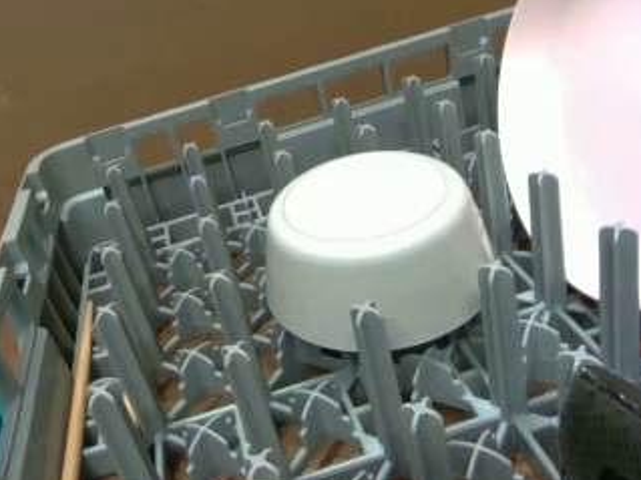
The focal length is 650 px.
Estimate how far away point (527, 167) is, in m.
0.36
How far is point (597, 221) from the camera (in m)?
0.32
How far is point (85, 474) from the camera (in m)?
0.32
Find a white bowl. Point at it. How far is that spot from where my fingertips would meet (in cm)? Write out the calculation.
Where the fingertips would meet: pixel (246, 399), depth ≈ 9.5 cm
White bowl: pixel (376, 229), depth ≈ 28.5 cm
Forward = object depth - fingertip depth = 28.5 - 9.5 = 19.0 cm
Right of the fingertips ≈ 5.7 cm
Down from the fingertips ≈ -0.4 cm
Total distance = √(forward² + right² + down²) = √(19.0² + 5.7² + (-0.4)²) = 19.8 cm
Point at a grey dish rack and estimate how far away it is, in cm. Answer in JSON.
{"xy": [135, 240], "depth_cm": 45.9}
